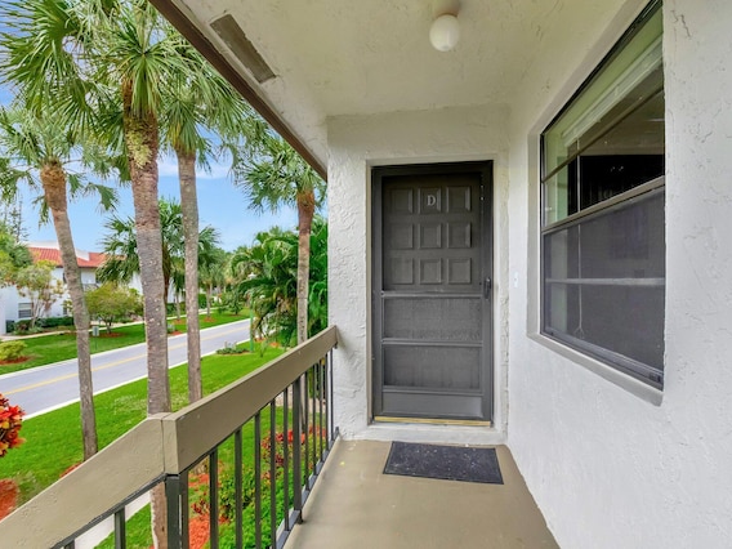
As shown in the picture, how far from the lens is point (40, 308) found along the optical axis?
1171cm

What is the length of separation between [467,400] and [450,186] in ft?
5.35

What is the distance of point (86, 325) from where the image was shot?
7157 mm

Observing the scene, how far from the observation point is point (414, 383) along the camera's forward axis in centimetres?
268

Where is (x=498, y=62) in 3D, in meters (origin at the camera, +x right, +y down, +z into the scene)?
(0.76, -1.22, 2.00)

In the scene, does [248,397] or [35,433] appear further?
[35,433]

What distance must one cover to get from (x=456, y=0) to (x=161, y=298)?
543 centimetres

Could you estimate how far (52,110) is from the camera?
4.26 metres

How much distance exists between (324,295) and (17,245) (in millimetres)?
10416

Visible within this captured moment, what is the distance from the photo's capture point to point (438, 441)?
249cm

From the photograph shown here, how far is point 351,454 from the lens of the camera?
236 cm

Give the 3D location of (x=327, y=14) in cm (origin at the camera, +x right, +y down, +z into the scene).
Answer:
(-18, -121, 161)

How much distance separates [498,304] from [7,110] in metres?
8.65

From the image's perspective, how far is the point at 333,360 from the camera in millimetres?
2590

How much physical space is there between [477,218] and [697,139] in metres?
1.84

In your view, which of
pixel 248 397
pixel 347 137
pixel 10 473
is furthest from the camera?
pixel 10 473

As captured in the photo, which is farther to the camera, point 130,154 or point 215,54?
point 130,154

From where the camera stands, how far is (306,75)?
6.92ft

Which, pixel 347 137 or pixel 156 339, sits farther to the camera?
pixel 156 339

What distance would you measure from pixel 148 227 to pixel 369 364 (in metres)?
4.50

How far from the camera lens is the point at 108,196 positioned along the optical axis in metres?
7.53

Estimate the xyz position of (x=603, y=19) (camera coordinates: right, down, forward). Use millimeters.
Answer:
(857, -917, 1250)

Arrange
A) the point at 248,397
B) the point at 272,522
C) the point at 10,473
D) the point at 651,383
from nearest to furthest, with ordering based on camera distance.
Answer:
the point at 651,383
the point at 248,397
the point at 272,522
the point at 10,473
